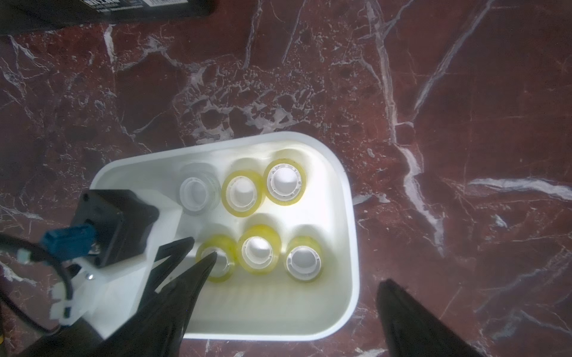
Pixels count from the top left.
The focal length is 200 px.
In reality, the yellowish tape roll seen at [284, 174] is 4 cm wide.
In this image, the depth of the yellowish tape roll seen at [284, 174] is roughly 21 cm.
